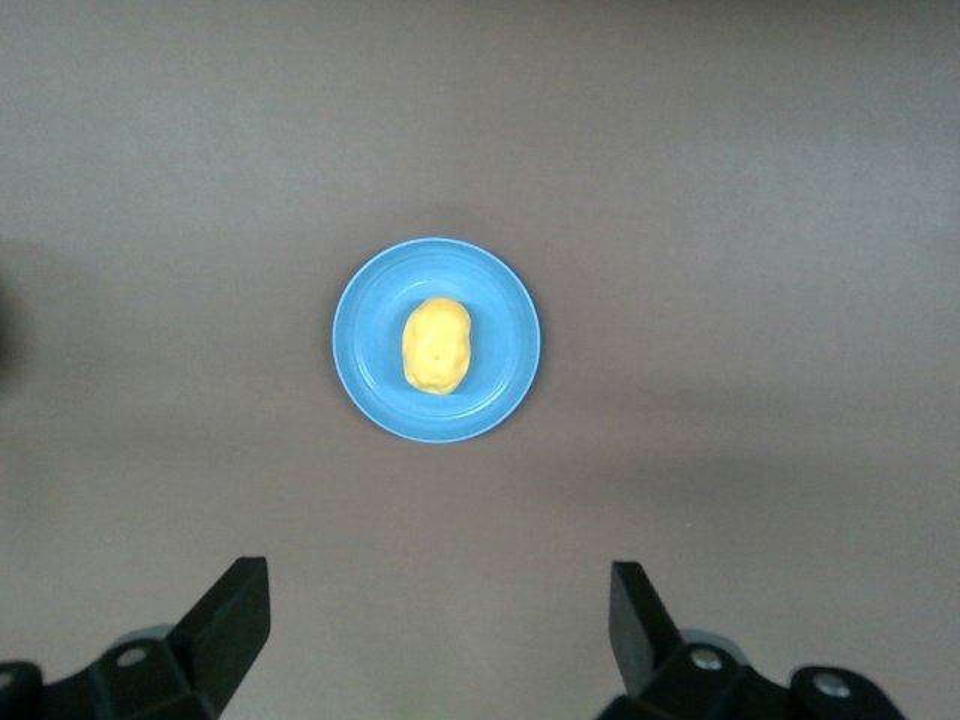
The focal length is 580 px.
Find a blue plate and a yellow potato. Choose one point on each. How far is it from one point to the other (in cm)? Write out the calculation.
Blue plate: at (414, 270), depth: about 55.8 cm
Yellow potato: at (438, 326), depth: about 52.3 cm
Difference in the image plane: about 6.1 cm
Depth difference = 55.8 - 52.3 = 3.5 cm
Distance = sqrt(difference in the image plane^2 + depth difference^2) = sqrt(6.1^2 + 3.5^2) = 7.0 cm
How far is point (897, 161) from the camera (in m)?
0.551
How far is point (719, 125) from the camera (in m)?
0.545
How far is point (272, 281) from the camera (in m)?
0.571
